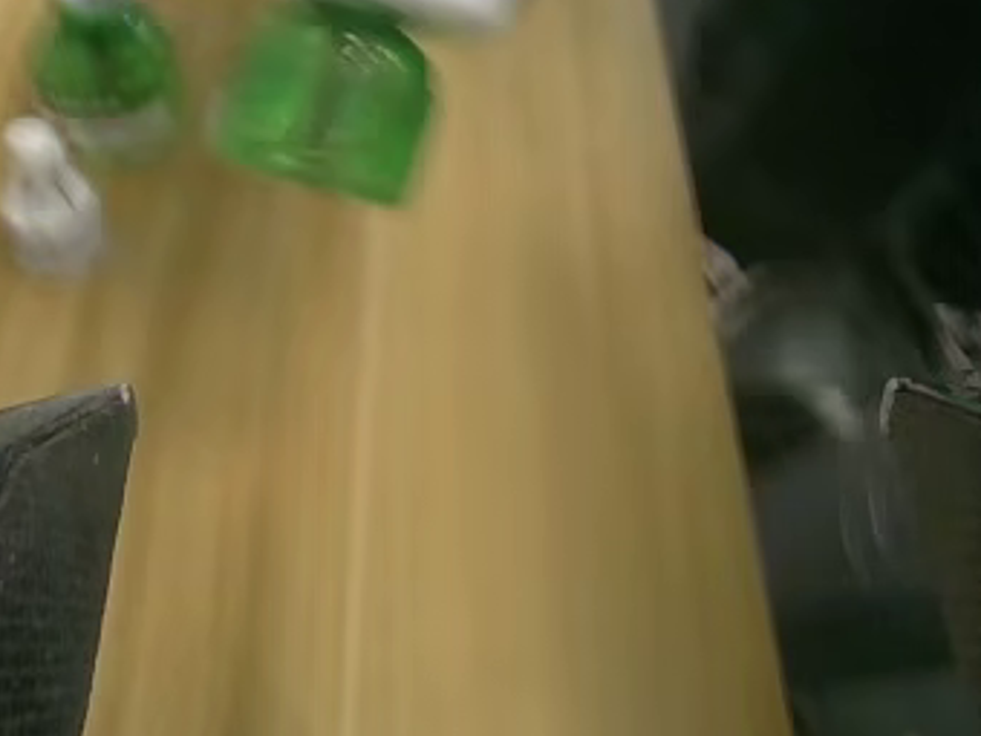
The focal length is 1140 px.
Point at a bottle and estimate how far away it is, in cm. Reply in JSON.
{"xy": [108, 76], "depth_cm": 32.1}
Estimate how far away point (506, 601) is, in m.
0.280
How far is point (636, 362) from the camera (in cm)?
32.8
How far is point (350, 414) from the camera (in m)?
0.303
